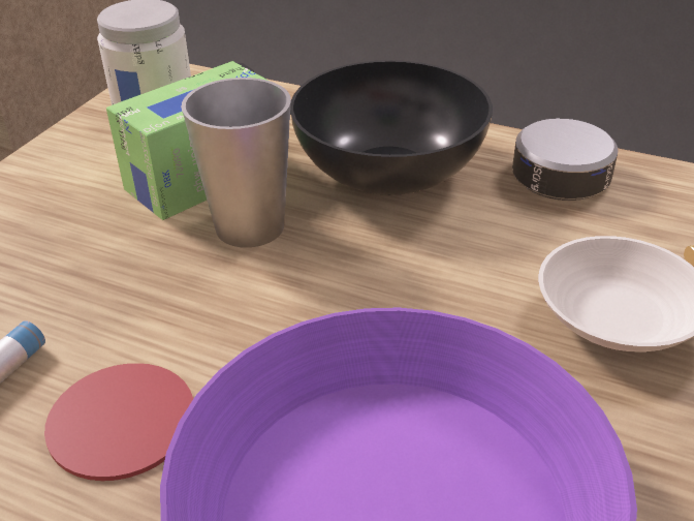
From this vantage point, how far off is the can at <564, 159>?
about 669 millimeters
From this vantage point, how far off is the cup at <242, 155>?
about 577 millimeters
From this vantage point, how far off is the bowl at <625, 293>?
about 585 millimeters
